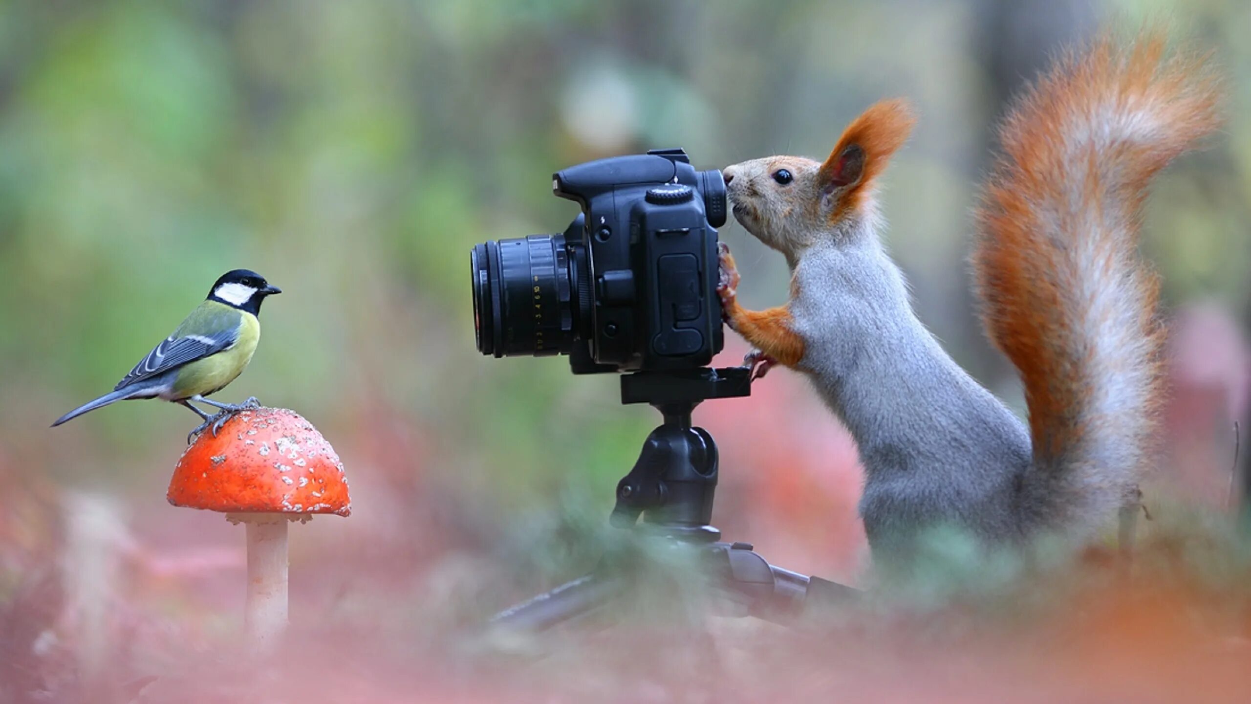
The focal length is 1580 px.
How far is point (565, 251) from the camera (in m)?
0.931
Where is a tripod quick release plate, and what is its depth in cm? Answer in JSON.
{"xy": [686, 385], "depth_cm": 92.3}
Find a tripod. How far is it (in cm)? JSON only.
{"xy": [679, 513], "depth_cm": 91.3}
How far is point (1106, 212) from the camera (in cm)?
89.4
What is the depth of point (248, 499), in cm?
79.4
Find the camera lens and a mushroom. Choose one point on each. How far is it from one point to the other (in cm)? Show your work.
Camera lens: pixel (528, 295), depth ≈ 91.4 cm
Mushroom: pixel (262, 496), depth ≈ 79.5 cm
Gap across the image ≈ 16.5 cm
Depth gap = 91.4 - 79.5 = 11.9 cm
Distance = √(gap across the image² + depth gap²) = √(16.5² + 11.9²) = 20.3 cm
